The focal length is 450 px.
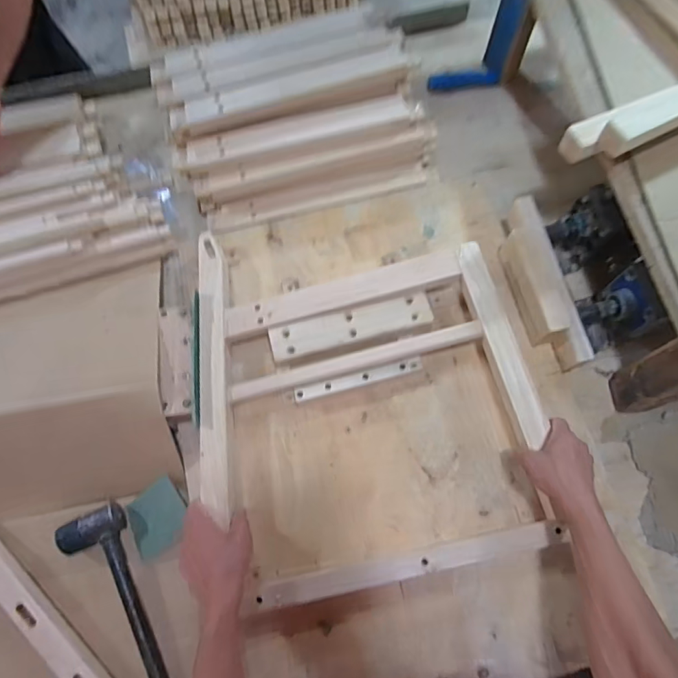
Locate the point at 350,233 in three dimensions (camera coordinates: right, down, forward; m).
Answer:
(0.021, -0.184, 0.820)

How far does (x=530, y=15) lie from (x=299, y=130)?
1.447 feet

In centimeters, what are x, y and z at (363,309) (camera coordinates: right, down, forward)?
(4.0, -4.3, 71.4)

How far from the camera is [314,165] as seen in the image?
2.694ft

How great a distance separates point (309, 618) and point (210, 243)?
0.598 metres

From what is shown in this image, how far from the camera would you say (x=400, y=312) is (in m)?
0.706

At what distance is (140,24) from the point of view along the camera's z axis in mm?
1996

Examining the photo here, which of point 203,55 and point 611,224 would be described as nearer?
point 611,224

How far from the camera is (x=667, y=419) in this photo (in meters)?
0.689

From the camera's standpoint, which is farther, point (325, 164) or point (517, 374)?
point (325, 164)

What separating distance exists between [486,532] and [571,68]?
716mm

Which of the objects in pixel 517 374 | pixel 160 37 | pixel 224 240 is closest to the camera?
pixel 517 374

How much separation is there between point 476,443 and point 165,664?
54.2 centimetres

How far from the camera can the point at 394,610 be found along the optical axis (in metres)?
0.579

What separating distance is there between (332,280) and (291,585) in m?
0.471

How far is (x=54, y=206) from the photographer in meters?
0.751

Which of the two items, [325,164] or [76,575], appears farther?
[325,164]

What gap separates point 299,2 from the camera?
1978 millimetres

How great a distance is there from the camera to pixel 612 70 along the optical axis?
2.344 ft

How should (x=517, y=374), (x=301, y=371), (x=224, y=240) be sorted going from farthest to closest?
(x=224, y=240) → (x=301, y=371) → (x=517, y=374)

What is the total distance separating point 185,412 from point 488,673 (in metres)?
0.544

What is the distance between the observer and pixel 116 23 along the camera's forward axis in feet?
7.156

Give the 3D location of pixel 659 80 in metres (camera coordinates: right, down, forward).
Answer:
(0.479, -0.381, 0.697)
